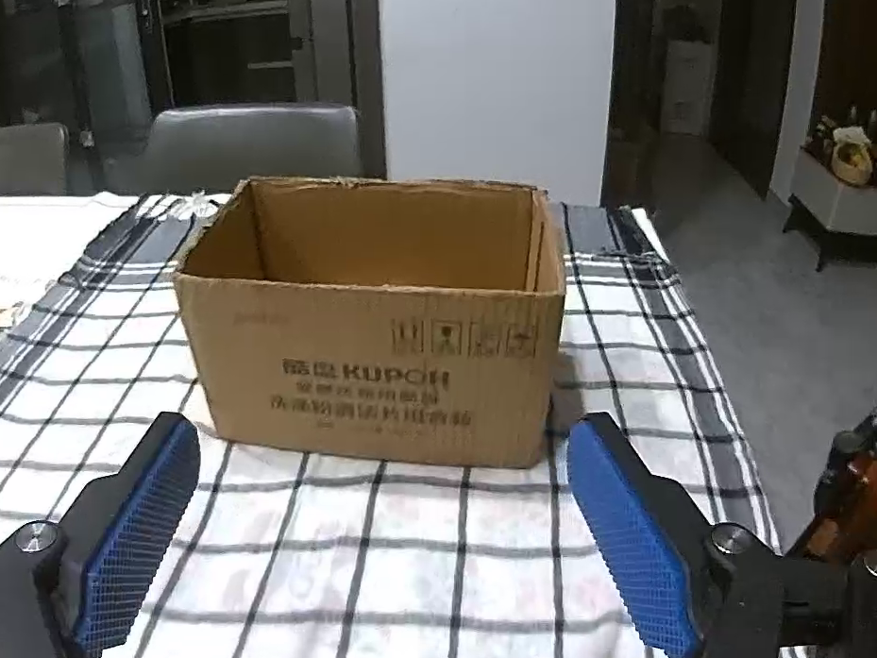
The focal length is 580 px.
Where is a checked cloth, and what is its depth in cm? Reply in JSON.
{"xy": [362, 645], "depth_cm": 27.4}
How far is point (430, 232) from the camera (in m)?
0.456
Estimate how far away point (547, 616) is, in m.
0.280
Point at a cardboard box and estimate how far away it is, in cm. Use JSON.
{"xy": [382, 321], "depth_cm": 32.6}
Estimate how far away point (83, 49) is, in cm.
166.7
